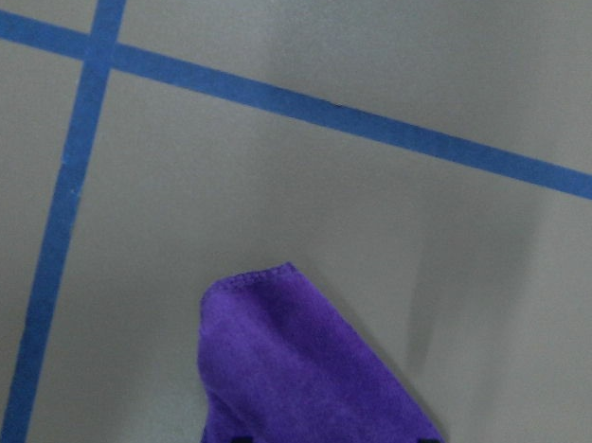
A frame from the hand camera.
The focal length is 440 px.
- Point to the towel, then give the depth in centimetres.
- (306, 375), 16.8 cm
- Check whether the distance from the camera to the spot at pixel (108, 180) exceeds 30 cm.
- No.
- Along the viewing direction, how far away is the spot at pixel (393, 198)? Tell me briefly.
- About 17.7 cm from the camera.
